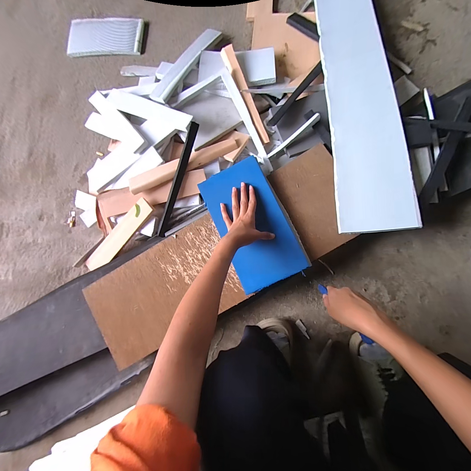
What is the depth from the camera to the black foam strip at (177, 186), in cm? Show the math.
Edges: (195, 122), (160, 237)
Actual size parallel to the image plane ~ 29.8 cm
Apparent size = sqrt((195 - 160)**2 + (237 - 122)**2) = 120 px
Focal length ~ 210 px
Distance = focal length * actual size / apparent size = 210 * 29.8 / 120 = 52.1 cm
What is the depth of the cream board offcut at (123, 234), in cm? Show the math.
Edges: (148, 203), (88, 270)
Actual size parallel to the image plane ~ 24.4 cm
Apparent size = sqrt((148 - 88)**2 + (270 - 203)**2) = 90 px
Distance = focal length * actual size / apparent size = 210 * 24.4 / 90 = 56.9 cm
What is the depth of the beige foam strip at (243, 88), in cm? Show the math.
Edges: (224, 46), (263, 144)
Actual size parallel to the image plane ~ 26.9 cm
Apparent size = sqrt((263 - 224)**2 + (144 - 46)**2) = 105 px
Distance = focal length * actual size / apparent size = 210 * 26.9 / 105 = 53.8 cm
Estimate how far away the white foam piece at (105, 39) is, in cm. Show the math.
Edges: (68, 38), (143, 35)
Actual size parallel to the image plane ~ 23.7 cm
Apparent size = sqrt((143 - 68)**2 + (38 - 35)**2) = 75 px
Distance = focal length * actual size / apparent size = 210 * 23.7 / 75 = 66.4 cm
